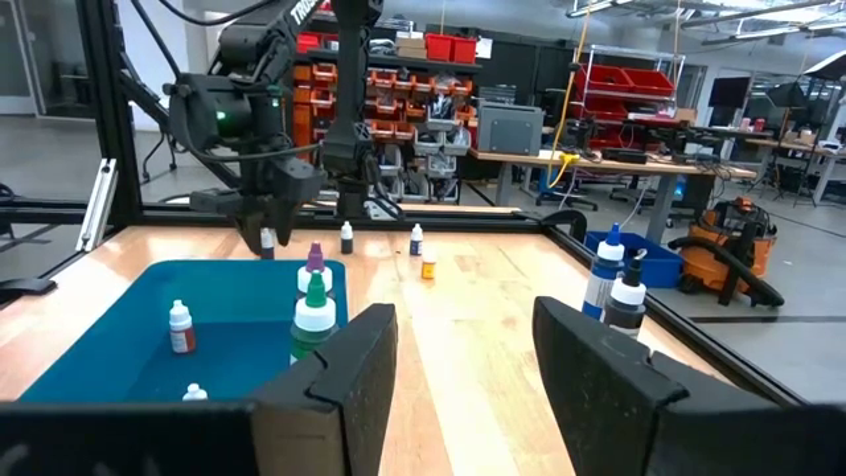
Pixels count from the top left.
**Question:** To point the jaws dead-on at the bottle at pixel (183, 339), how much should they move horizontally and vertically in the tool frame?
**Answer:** Left: 9.0 inches; down: 6.4 inches

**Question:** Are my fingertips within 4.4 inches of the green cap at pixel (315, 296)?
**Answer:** No

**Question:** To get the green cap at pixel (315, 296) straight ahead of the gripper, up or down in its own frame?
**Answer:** Down

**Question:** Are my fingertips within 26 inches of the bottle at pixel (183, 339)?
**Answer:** Yes

